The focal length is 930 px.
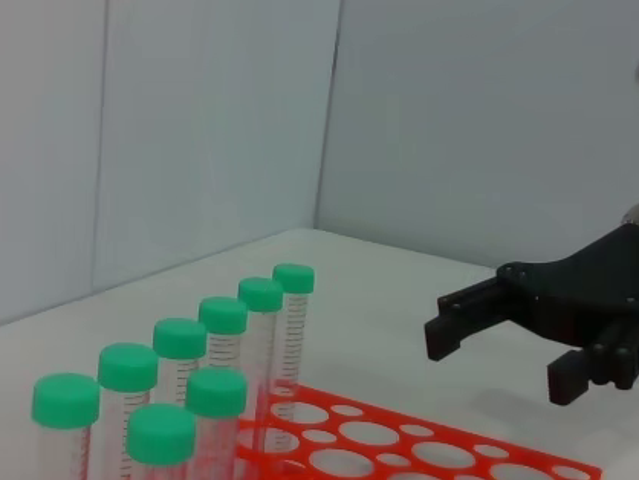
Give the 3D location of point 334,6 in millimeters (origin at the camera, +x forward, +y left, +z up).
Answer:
(1003, -15, 248)

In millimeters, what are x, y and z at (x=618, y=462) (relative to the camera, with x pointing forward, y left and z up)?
(570, -180, -135)

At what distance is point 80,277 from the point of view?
72.6cm

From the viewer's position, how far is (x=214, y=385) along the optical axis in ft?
1.004

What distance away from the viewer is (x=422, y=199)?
3.328 ft

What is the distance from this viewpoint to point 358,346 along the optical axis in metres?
0.706

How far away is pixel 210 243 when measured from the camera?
2.910 feet

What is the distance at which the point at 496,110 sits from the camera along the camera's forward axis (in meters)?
0.965

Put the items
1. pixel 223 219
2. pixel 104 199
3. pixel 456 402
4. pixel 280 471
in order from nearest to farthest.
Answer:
pixel 280 471
pixel 456 402
pixel 104 199
pixel 223 219

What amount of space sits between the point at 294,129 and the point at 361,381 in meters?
0.407

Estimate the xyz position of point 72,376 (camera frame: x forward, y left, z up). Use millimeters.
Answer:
(300, 81, -45)

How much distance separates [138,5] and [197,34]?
8.5 centimetres

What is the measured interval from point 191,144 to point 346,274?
7.67 inches

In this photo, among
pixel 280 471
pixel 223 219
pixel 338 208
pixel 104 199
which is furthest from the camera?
pixel 338 208

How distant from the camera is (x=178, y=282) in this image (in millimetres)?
803

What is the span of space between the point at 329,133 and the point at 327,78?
62 mm

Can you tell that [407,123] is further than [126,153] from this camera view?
Yes

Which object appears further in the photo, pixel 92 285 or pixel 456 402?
pixel 92 285

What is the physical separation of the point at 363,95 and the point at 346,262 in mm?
203

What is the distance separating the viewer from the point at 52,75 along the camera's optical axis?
65.4 centimetres

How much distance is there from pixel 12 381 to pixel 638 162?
0.625 metres

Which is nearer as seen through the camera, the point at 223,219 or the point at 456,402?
the point at 456,402

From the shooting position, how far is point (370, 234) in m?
1.047
